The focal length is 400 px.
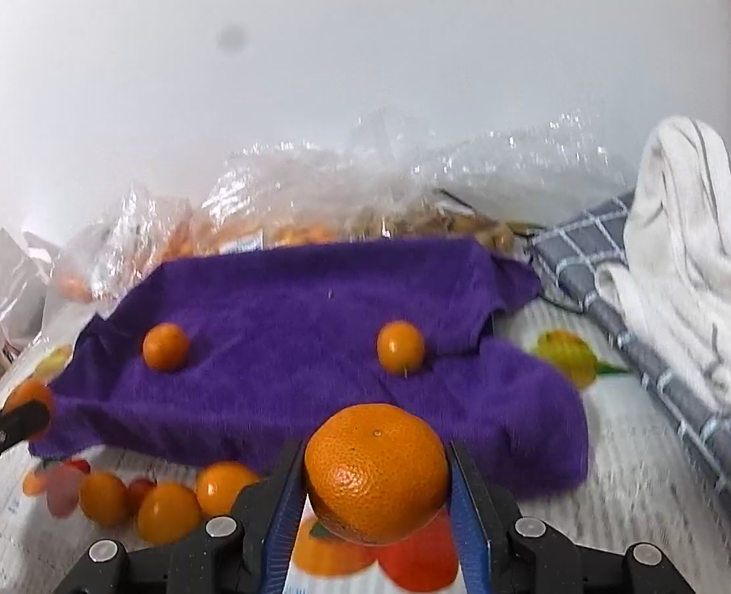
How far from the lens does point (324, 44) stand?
38.8 cm

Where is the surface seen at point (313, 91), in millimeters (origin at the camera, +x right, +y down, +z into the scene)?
(-59, -239, 419)

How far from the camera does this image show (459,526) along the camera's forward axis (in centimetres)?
8.5

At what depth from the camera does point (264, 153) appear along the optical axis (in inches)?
16.41

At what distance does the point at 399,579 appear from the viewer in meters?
0.146

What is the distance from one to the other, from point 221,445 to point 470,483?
0.159 metres

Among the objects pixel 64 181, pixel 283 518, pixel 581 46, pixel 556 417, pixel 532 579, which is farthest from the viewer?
pixel 64 181

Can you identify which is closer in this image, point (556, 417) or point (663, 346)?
point (556, 417)

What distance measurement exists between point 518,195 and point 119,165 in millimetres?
534

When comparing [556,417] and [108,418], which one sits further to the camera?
[108,418]

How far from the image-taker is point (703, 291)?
0.186m

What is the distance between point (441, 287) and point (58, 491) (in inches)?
13.46

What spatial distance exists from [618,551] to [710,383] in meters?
0.112

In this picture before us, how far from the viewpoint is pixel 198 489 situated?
17.5 centimetres

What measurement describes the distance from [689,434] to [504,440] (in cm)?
11.9

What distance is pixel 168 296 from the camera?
38.0 centimetres

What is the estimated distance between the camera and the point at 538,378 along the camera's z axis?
184 mm

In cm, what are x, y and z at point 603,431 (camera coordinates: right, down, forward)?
(13.8, 7.4, 19.3)

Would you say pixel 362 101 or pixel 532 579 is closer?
pixel 532 579

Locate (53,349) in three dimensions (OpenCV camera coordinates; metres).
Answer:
(-0.365, 0.048, 0.364)

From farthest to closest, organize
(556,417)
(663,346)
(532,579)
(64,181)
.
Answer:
1. (64,181)
2. (663,346)
3. (556,417)
4. (532,579)

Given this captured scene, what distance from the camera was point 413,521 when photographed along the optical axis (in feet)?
0.294

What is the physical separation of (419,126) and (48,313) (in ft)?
1.770
